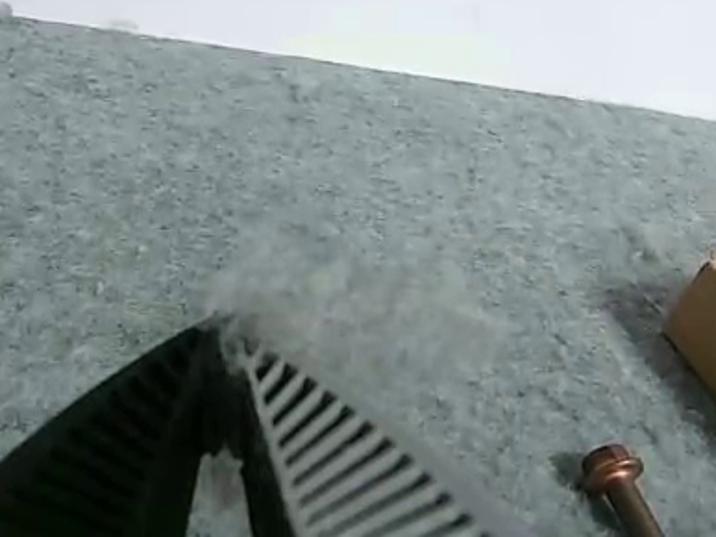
Tell me how far into the scene the surface at (x=617, y=462) sits, measured from the camera. Reply in plain English. I'd estimate 27.4 cm.
What's the camera depth reading for the surface at (x=559, y=163)? Reply in plain English. Maybe 44.2 cm.
Report the depth value at the surface at (x=444, y=265). Reply in plain English. The camera is 34.8 cm from the surface at (x=444, y=265).
